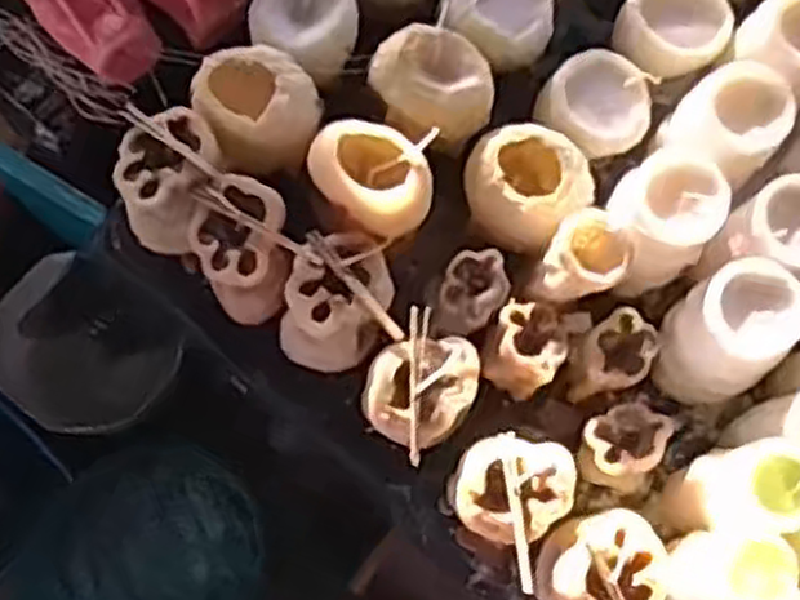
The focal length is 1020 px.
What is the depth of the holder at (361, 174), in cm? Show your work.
Opposite edges: (308, 175), (432, 175)
True size ≈ 7.8 cm
Size in the image = 432 − 308 = 124 px
Distance from the camera = focal length × true size / size in the image = 1020 × 7.8 / 124 = 64.2 cm
